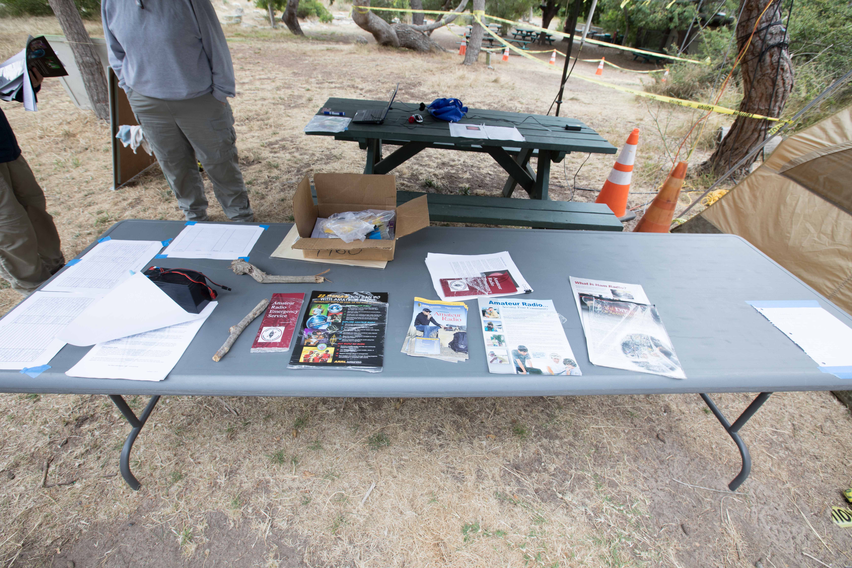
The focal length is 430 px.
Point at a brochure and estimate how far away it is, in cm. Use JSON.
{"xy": [624, 328], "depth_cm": 103.9}
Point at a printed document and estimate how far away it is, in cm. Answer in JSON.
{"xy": [141, 353], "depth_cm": 91.1}
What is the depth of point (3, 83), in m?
1.556
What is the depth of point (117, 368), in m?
0.877
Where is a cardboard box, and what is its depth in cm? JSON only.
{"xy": [353, 201], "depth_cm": 131.6}
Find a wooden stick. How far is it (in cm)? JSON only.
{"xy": [270, 277], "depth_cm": 111.6}
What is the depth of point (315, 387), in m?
0.882
